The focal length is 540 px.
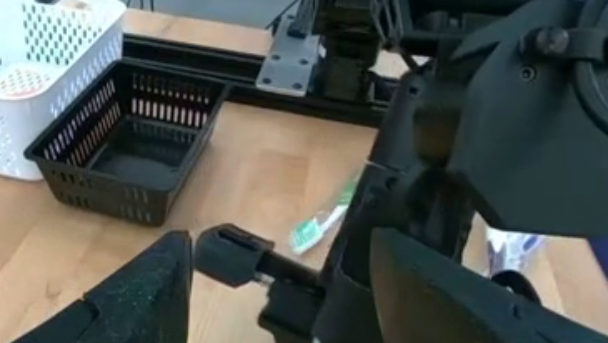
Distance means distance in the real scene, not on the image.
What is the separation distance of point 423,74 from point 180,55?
376mm

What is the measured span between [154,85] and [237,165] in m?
0.108

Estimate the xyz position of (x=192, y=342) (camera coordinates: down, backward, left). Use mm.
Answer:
(103, -322, 68)

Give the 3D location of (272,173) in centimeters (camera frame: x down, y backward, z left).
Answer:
(0.2, -45.6, 2.8)

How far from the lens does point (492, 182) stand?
0.574 ft

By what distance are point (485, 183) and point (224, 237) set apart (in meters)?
0.137

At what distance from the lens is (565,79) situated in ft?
0.574

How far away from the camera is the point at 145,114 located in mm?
485

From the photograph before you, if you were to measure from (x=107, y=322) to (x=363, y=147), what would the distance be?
1.469 ft

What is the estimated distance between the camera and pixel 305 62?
0.570 metres

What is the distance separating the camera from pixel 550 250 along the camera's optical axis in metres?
0.431

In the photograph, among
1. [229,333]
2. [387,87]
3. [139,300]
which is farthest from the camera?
[387,87]

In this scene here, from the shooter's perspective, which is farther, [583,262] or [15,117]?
[583,262]

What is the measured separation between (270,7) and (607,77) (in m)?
2.626

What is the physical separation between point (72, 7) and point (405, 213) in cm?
41.6

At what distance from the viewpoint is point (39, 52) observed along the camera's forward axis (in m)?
0.522

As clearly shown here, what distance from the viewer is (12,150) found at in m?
0.376

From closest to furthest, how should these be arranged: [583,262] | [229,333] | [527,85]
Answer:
[527,85], [229,333], [583,262]

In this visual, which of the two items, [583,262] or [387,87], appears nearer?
[583,262]

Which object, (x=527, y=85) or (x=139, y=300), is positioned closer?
(x=139, y=300)

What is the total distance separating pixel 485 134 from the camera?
0.572 feet

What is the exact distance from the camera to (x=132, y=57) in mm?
570

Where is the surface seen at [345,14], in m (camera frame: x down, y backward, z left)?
(-0.137, -0.474, -0.035)
